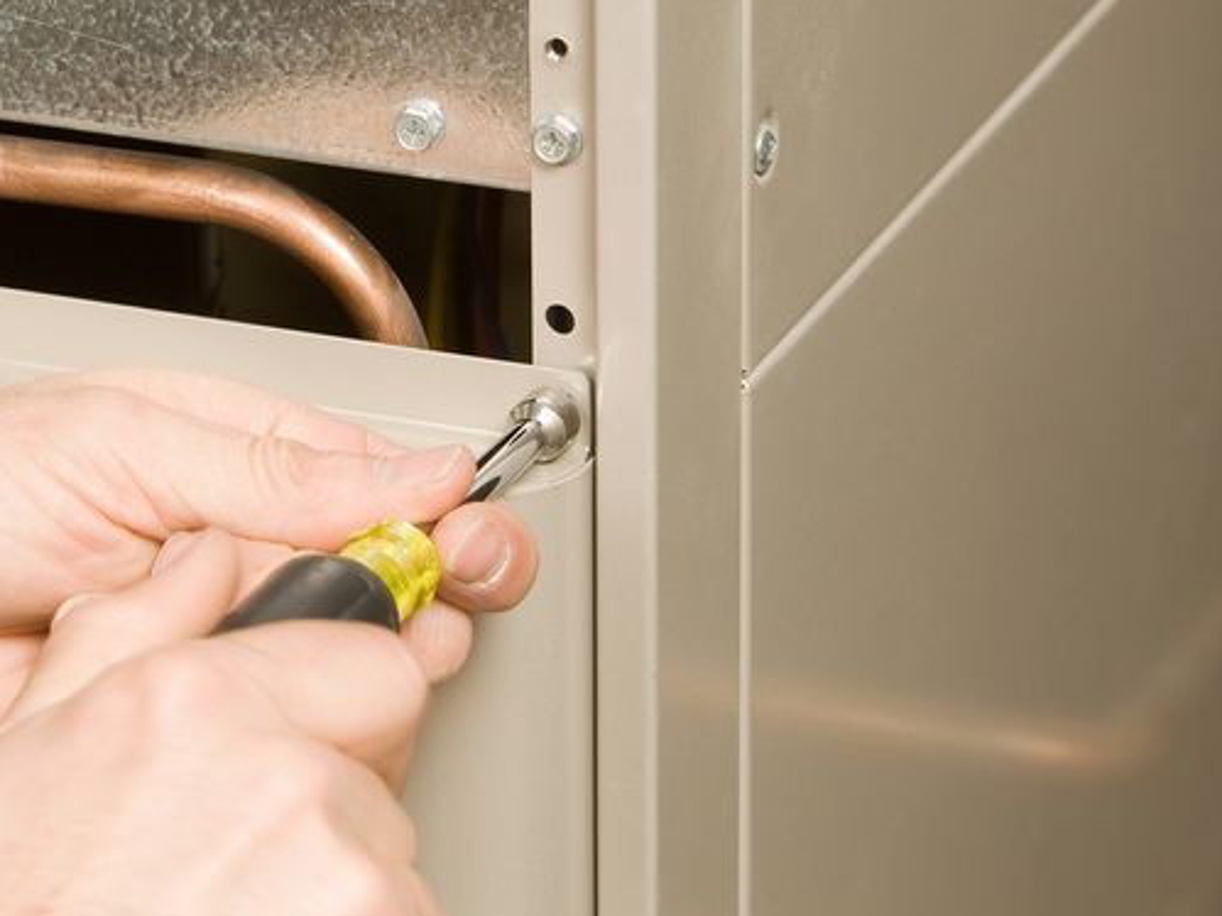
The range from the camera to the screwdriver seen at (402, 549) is 92.2 cm.
